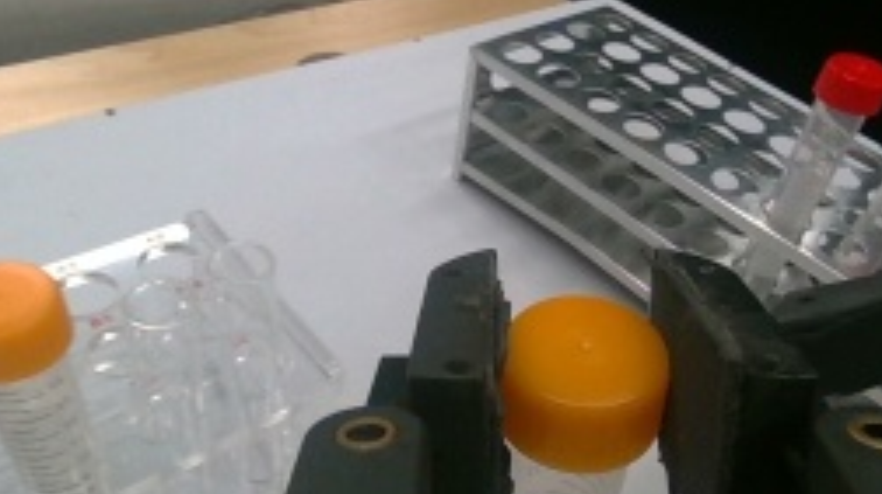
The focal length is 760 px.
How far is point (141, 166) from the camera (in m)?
0.357
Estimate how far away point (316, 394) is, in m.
0.195
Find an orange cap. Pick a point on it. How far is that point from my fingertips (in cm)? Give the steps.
Where the fingertips would meet: at (564, 318), depth ~ 11.2 cm
Orange cap: at (586, 352), depth ~ 9.5 cm
Ahead = object depth - fingertip depth = 9.5 - 11.2 = -1.7 cm
Right of the fingertips ~ 0.1 cm
Down from the fingertips ~ 0.4 cm
Straight-line distance = sqrt(ahead**2 + right**2 + down**2) = sqrt((-1.7)**2 + 0.1**2 + 0.4**2) = 1.7 cm
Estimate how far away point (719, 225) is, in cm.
32.3
